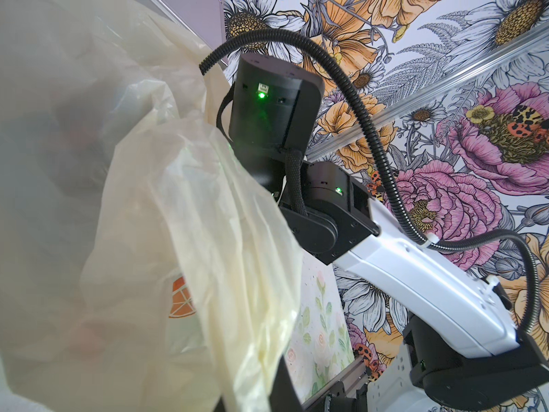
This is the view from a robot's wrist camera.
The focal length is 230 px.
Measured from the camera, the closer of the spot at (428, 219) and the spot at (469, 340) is the spot at (469, 340).
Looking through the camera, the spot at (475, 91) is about 77.7 cm away.
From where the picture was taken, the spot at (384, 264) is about 22.6 cm away.
